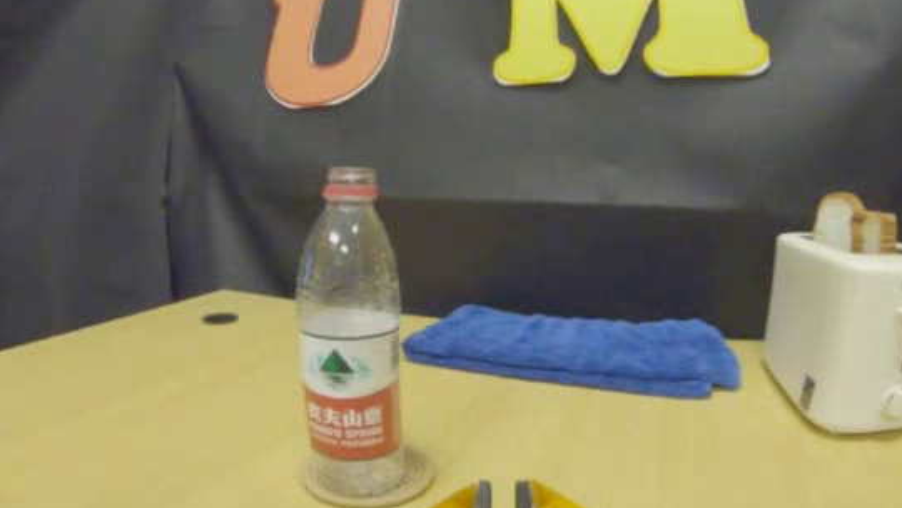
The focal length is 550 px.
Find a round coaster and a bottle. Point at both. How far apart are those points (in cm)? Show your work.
Round coaster: pixel (413, 483), depth ≈ 34.7 cm
Bottle: pixel (346, 263), depth ≈ 29.8 cm
Offset across the image ≈ 16.8 cm
Depth offset = 34.7 - 29.8 = 4.9 cm
Total distance = sqrt(offset across the image^2 + depth offset^2) = sqrt(16.8^2 + 4.9^2) = 17.5 cm
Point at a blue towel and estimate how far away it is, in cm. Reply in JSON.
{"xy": [665, 358], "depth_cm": 57.6}
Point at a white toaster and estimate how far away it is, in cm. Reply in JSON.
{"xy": [866, 304], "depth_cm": 36.5}
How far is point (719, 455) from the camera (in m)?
0.383
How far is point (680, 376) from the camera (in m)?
0.534
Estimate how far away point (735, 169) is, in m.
0.611
